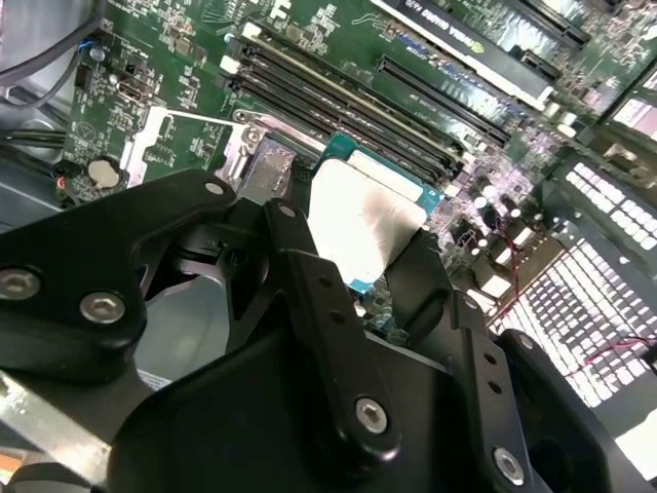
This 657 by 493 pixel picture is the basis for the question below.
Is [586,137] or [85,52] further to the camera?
[85,52]

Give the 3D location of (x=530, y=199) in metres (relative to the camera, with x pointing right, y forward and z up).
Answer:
(0.135, 0.269, 0.030)

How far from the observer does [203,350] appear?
25.7 centimetres

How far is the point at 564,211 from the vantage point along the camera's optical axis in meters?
0.26

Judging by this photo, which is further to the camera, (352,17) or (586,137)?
(352,17)

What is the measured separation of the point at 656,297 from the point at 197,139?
0.26 meters

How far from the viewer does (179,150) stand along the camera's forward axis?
0.864ft

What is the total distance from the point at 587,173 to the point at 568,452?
0.20 metres

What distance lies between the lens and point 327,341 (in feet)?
0.23

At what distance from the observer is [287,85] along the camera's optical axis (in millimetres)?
236

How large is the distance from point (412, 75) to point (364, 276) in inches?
5.33

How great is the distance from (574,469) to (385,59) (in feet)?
0.68

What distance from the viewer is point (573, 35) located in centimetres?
21.4

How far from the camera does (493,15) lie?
0.706 ft

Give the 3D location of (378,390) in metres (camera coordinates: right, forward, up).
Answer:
(0.008, 0.067, -0.024)

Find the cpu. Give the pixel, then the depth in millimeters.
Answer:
(362, 218), 145 millimeters

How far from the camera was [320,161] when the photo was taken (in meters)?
0.14

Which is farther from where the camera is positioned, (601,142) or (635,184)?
(601,142)
